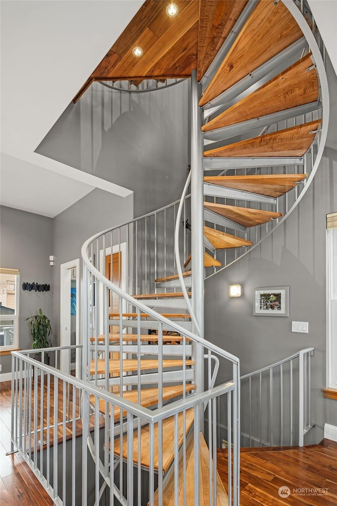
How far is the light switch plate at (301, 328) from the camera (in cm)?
341.2
